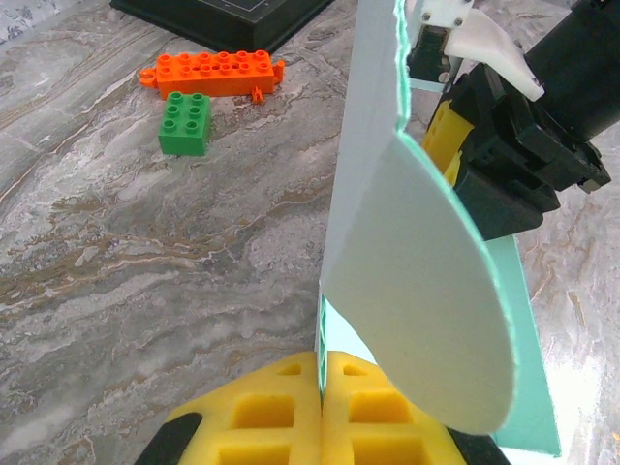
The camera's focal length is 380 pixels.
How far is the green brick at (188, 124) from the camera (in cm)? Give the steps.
Physical size ≈ 3.3 cm
Edge pixels: (162, 122), (208, 126)
Apparent size = sqrt((208 - 162)^2 + (126 - 122)^2) = 46 px
Distance = focal length * physical size / apparent size = 380 * 3.3 / 46 = 27.3 cm
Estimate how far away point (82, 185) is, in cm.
26.4
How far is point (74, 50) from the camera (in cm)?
34.4
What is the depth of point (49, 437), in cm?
18.1
